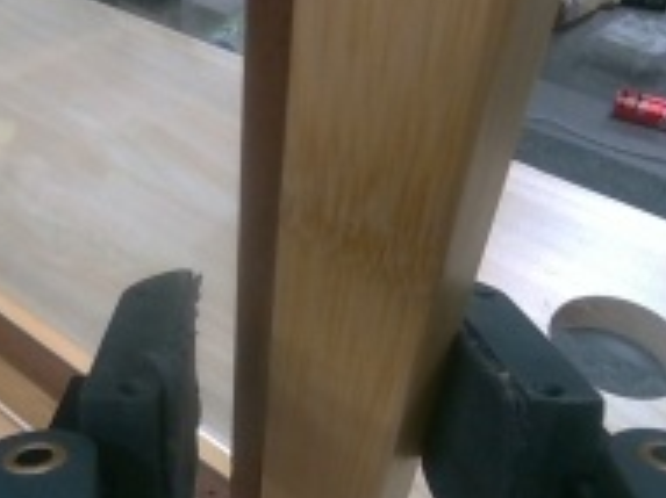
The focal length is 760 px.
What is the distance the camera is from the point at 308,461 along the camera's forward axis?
0.089 metres

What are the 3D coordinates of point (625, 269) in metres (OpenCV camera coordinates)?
(0.116, 0.009, 0.323)

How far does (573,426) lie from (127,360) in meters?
0.044

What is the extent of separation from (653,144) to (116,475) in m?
1.621

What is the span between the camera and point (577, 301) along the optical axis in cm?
30.7

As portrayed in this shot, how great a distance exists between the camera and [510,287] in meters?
0.309

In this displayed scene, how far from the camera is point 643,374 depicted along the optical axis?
29.4 cm

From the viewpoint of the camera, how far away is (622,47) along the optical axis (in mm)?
1827

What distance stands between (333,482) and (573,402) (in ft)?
0.100

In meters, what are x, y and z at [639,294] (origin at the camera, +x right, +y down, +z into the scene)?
(0.118, 0.018, 0.312)

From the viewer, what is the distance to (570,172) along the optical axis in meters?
1.467

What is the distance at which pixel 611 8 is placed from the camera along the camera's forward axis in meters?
1.970

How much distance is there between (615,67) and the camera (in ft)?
5.757

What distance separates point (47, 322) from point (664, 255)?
0.264 m

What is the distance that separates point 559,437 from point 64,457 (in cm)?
4.5

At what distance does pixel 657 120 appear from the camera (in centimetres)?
158.0

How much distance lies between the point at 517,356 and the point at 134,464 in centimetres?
4.0

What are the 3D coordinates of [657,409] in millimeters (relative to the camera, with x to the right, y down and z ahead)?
(108, 55, 270)
